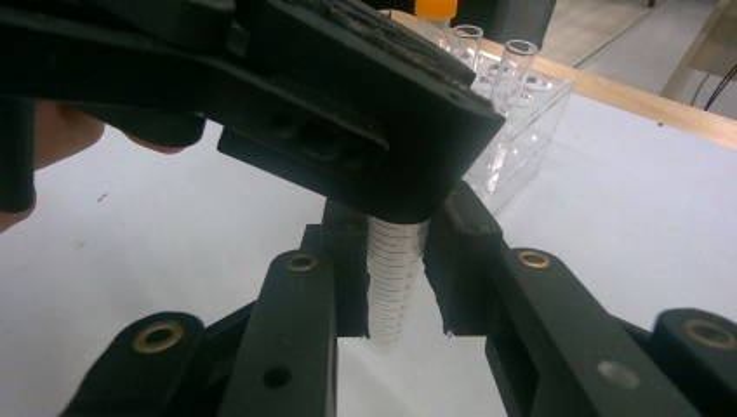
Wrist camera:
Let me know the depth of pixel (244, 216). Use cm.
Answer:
24.3 centimeters.
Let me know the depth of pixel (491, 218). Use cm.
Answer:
9.3 centimeters.
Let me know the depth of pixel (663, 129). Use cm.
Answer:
32.0 centimeters.
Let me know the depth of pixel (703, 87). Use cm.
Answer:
119.9 centimeters.
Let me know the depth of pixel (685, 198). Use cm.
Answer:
26.1 centimeters.
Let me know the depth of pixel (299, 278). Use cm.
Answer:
7.9 centimeters.
